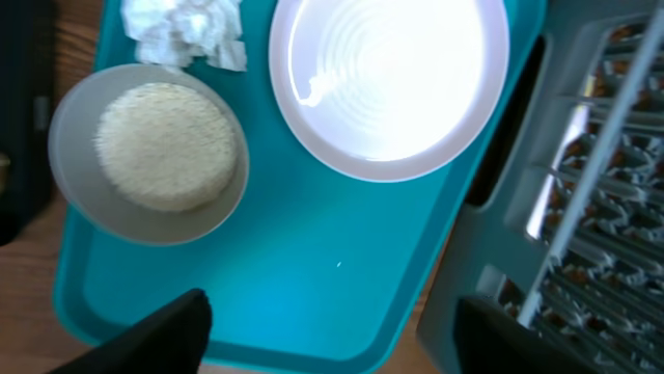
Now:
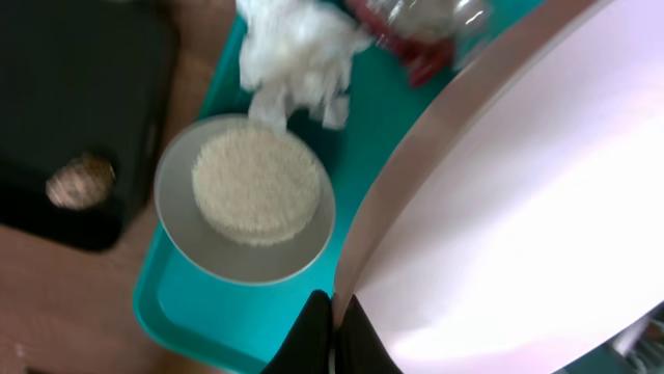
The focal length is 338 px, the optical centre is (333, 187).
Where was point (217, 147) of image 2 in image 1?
[117, 109]
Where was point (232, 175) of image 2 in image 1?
[140, 138]
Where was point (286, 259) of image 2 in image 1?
[213, 213]
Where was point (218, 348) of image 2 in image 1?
hidden
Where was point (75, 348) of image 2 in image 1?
out of view
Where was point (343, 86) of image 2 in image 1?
[236, 32]
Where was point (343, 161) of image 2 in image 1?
[254, 109]
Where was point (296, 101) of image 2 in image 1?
[188, 43]
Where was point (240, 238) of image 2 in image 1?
[162, 206]
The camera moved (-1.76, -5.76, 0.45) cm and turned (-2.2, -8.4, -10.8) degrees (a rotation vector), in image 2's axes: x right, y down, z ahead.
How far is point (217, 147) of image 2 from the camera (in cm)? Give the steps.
Same point in image 1: (117, 109)
Lens distortion: small
Corrected for the turn = (117, 109) rotated by (2.2, 8.4, 10.8) degrees = (197, 69)
Parallax in y = 69 - 147 = -78 px
Pixels from centre = 69 - 187 = -118 px
Depth = (focal length · move down - pixels from centre · move ahead) / parallax = (338 · (-5.76) - (-118) · 0.45) / (-78) = (-1946.88 - (-53.1)) / (-78) = -1893.78 / (-78) = 24.3 cm
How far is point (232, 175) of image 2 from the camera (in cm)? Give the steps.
Same point in image 1: (140, 138)
Lens distortion: small
Corrected for the turn = (140, 138) rotated by (2.2, 8.4, 10.8) degrees = (212, 100)
Parallax in y = 100 - 175 = -75 px
Pixels from centre = 100 - 187 = -87 px
Depth = (focal length · move down - pixels from centre · move ahead) / parallax = (338 · (-5.76) - (-87) · 0.45) / (-75) = (-1946.88 - (-39.15)) / (-75) = -1907.73 / (-75) = 25.4 cm
